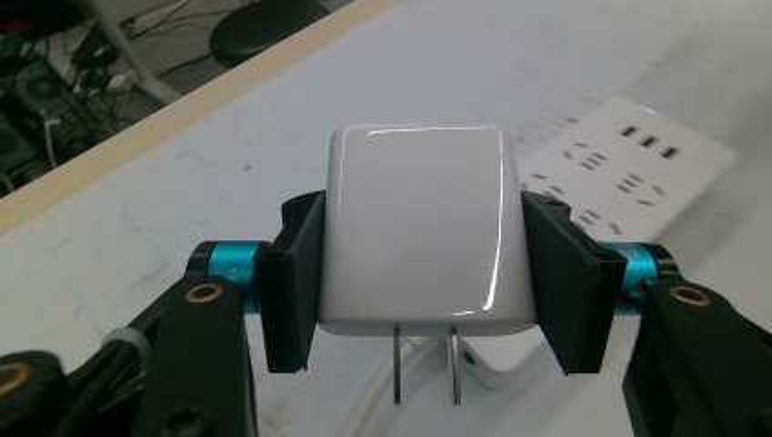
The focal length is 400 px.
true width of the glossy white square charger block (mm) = 47
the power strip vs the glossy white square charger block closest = glossy white square charger block
